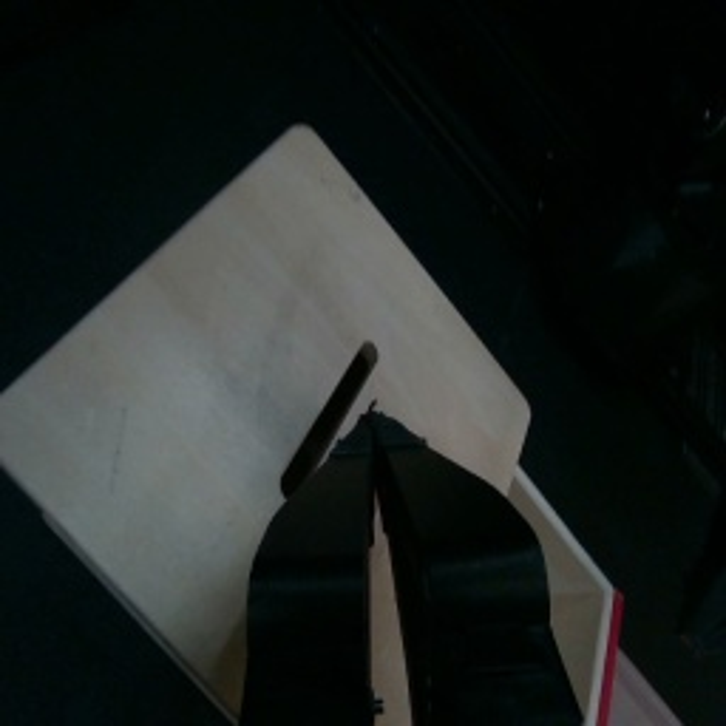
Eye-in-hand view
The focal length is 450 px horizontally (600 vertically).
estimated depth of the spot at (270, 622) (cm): 7
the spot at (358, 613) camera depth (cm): 7
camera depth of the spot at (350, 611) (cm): 7
